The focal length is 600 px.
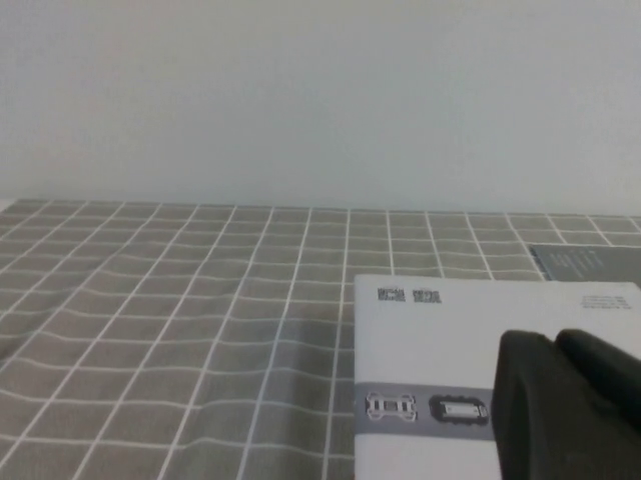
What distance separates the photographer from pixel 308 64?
2.311 ft

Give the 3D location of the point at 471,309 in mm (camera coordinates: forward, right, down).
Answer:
(427, 110, 43)

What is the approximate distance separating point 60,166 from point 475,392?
2.102 ft

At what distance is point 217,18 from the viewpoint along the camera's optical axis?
0.692 m

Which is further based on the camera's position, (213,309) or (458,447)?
(213,309)

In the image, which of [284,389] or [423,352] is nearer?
[423,352]

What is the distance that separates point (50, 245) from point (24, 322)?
0.569 ft

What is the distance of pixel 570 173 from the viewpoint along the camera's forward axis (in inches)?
28.88

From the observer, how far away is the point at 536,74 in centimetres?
68.9

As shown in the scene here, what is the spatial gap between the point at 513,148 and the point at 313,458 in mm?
495

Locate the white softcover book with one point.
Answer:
(451,320)

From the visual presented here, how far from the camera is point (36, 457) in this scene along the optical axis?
1.233 feet

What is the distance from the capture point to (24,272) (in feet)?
2.024

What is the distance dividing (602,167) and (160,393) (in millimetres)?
574

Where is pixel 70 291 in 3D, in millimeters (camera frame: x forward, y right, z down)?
(578, -231, 41)

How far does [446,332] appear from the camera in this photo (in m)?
0.398

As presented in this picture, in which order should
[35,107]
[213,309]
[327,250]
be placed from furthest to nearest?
[35,107], [327,250], [213,309]

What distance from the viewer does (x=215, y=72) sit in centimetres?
71.7
